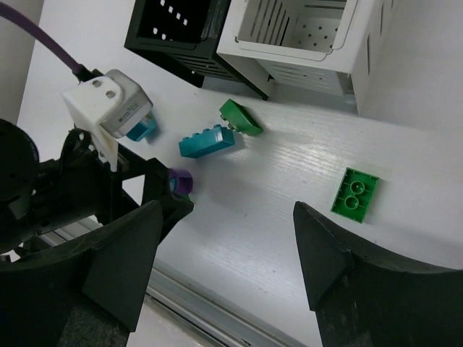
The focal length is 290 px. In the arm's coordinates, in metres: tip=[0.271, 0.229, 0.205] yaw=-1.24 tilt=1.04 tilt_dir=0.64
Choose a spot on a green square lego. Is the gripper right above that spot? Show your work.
Green square lego: at (357, 187)
Spot straight below the gripper: (312, 202)
Gap right in the picture ≈ 0.049 m
Gap up in the picture ≈ 0.015 m
Picture right, in the arm's axes = (cos(yaw), sin(yaw)) = (cos(-1.24), sin(-1.24)) = (0.325, -0.946)
Picture up, in the arm's axes = (-sin(yaw), cos(yaw)) = (0.946, 0.325)
Move = gap right × picture right + gap up × picture up = 0.049 × (0.325, -0.946) + 0.015 × (0.946, 0.325) = (0.030, -0.041) m
New position = tip + move = (0.271, 0.229) + (0.030, -0.041) = (0.301, 0.188) m
Length of the move = √(0.030² + (-0.041)²) = 0.051 m
Lined up (within 0.02 m)? 0.051 ≥ 0.02, so no
